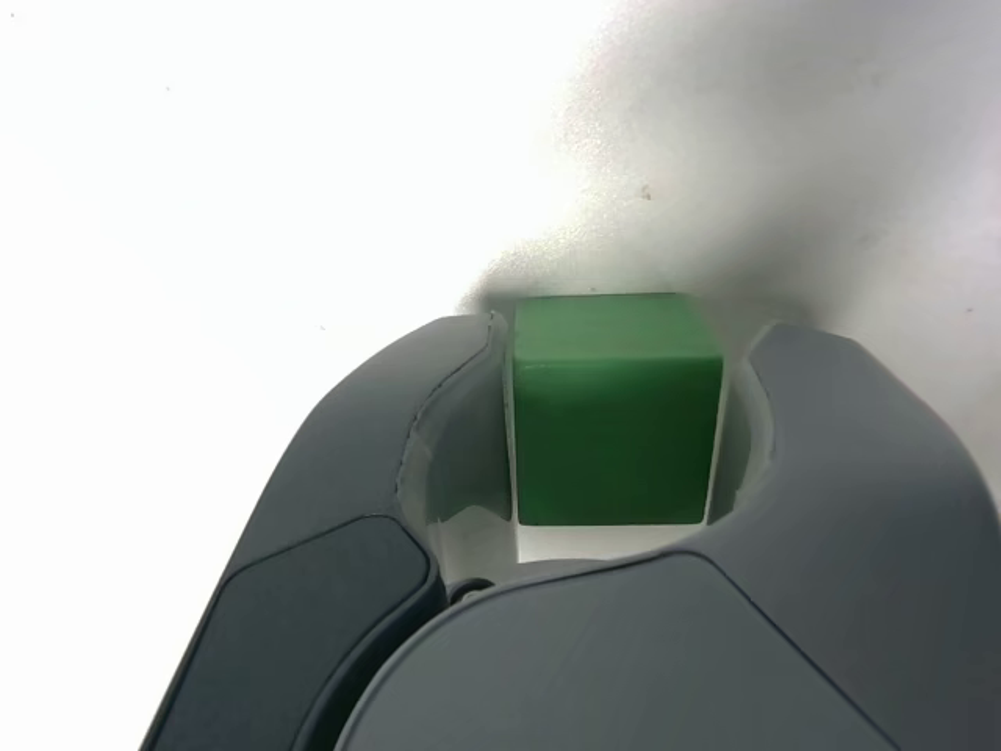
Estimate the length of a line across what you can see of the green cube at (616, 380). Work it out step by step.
Real span: about 5.1 cm
Edge pixels: (615, 296), (619, 523)
Apparent span = sqrt((619 - 615)^2 + (523 - 296)^2) = 227 px
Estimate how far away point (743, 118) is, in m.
0.13
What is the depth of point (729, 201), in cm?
13.6
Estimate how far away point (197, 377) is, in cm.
16.7
